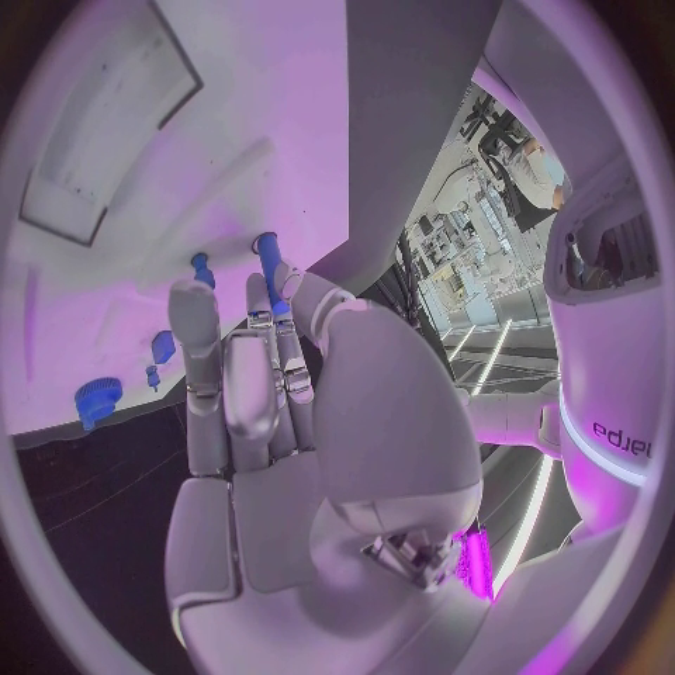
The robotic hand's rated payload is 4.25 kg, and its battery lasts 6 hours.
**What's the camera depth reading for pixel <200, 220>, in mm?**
85 mm

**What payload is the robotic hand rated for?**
4.25 kg

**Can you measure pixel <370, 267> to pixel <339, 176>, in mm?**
339 mm

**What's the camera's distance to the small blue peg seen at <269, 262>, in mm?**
125 mm

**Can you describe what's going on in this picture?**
A robot hand reaches toward a pale surface where several small blue objects sit, and one of its fingers is by a blue cylinder. Part of a robot's body with lettering on it is on the right, and behind it is a busy indoor space with bright strips of light. Much of the scene has a purple tint.

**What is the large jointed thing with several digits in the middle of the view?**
It is a robotic hand with jointed fingers.

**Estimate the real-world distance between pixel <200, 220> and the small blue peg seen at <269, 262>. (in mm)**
52 mm

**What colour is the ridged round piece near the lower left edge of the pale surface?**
It is blue.

